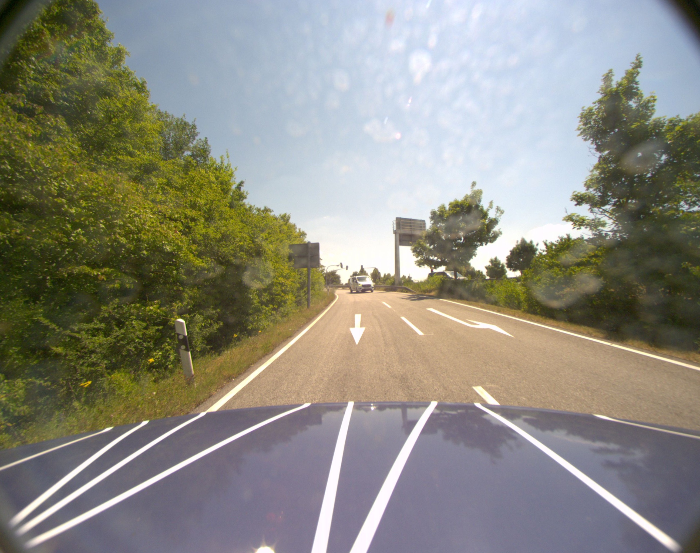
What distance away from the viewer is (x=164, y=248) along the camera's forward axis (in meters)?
4.35

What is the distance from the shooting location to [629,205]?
324 inches

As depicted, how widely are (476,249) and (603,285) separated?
32.2 feet

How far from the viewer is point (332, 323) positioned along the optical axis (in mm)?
9386

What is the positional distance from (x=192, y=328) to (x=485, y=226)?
54.7 ft

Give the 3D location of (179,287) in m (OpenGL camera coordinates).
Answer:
(-4.17, -0.21, -5.96)

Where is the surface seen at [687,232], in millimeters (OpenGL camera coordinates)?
(7405, 1034, -5412)

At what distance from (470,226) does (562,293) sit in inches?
338

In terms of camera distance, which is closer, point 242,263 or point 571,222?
point 242,263

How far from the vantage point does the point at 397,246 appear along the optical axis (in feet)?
96.0

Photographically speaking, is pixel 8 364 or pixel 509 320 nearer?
pixel 8 364

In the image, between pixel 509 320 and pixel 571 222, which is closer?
pixel 509 320

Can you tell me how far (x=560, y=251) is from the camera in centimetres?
862

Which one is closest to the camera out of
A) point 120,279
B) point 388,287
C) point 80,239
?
point 80,239

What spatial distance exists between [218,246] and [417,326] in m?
6.53

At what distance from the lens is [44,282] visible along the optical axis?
3.98 metres

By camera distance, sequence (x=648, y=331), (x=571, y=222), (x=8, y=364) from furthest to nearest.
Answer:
(x=571, y=222), (x=648, y=331), (x=8, y=364)

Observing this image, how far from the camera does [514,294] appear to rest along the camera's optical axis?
38.4 feet

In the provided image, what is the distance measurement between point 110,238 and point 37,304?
1652mm

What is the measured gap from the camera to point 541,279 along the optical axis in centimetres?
1022

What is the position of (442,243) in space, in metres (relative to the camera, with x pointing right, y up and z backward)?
(6.47, 2.52, -17.50)

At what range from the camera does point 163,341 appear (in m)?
5.12

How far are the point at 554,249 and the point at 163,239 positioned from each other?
12.1 m
